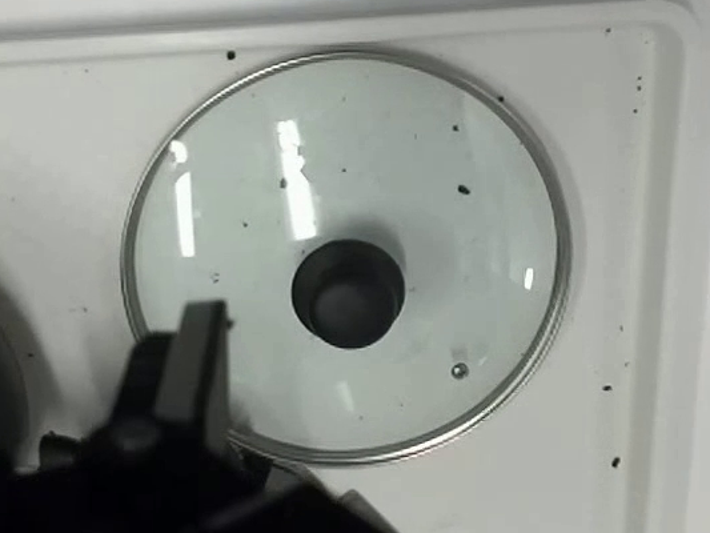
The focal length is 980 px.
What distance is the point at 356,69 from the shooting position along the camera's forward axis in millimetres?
504

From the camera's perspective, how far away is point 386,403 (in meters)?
0.581

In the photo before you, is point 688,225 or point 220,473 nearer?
point 220,473

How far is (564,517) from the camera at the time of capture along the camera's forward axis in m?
0.618

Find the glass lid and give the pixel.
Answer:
[352,204]

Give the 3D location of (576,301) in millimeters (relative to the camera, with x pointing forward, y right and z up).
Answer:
(561, 125, -20)

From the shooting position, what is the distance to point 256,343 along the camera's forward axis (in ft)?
1.845

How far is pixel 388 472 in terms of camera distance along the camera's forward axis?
600 mm

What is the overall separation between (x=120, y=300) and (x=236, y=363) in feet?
0.249

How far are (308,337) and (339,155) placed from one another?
110 millimetres

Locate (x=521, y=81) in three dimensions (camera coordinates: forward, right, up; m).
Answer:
(0.511, 0.086, 0.096)

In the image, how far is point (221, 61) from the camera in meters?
0.499

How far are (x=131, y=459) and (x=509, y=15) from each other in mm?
421

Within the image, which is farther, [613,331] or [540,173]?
[613,331]

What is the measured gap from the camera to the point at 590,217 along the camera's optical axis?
0.542 meters

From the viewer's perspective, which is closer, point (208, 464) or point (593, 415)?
point (208, 464)

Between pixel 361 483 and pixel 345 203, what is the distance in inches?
7.11

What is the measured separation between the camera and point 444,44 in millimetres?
501
